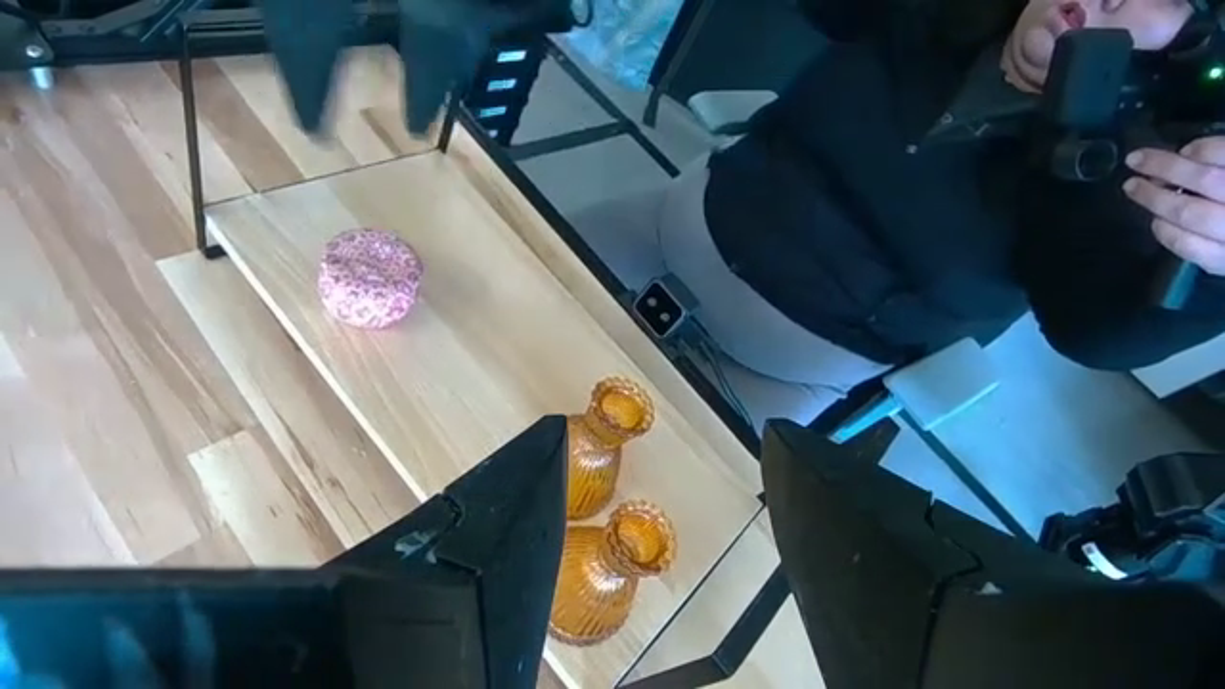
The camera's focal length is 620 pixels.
The pink speckled round holder is approximately 59 mm in width.
From the look of it, the pink speckled round holder is 392 mm from the camera.
